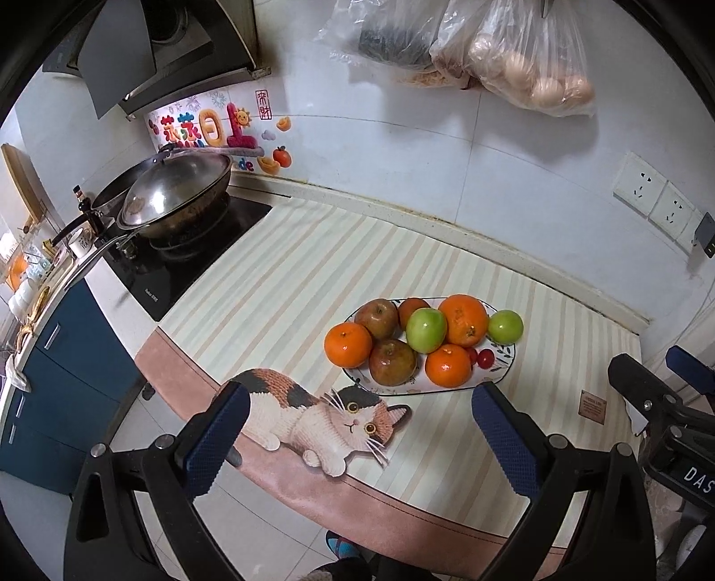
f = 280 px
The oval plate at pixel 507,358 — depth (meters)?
0.376m.
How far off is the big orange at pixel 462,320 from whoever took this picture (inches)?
14.0in.
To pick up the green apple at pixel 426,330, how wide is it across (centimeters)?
5.5cm.
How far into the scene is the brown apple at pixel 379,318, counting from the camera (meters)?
0.374m.
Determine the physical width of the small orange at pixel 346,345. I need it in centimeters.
6.3cm.
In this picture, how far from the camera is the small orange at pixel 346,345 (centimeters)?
34.4cm.
